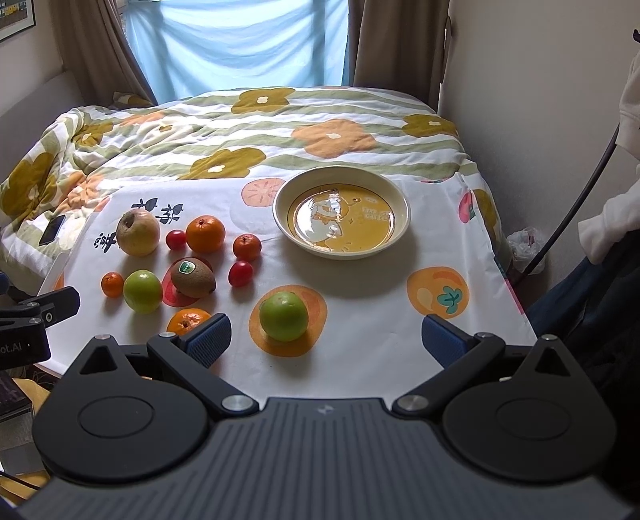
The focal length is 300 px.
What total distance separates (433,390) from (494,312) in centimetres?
30.1

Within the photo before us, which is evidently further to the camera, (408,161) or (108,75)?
(108,75)

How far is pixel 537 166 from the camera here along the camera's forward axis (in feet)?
2.489

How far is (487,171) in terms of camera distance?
42.13 inches

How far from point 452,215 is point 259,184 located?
13.39 inches

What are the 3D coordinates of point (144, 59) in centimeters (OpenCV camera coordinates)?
(-108.4, -113.2, 129.3)

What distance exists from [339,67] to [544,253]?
147.6cm

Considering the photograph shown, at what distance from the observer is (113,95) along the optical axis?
1361 mm

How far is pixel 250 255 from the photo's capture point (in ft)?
1.274

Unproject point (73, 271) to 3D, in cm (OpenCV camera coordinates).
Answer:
(-42.6, 4.3, 37.3)

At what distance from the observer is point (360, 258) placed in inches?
15.94

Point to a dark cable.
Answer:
(580, 200)

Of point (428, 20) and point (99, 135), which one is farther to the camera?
point (428, 20)

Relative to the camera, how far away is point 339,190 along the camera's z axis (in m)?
0.495

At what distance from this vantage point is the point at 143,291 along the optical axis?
31.4 centimetres

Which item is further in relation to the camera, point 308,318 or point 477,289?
point 477,289

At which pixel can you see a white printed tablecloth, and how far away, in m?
(360, 320), 0.344 m

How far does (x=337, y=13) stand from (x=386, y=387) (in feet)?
5.625

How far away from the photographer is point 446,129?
1027 millimetres
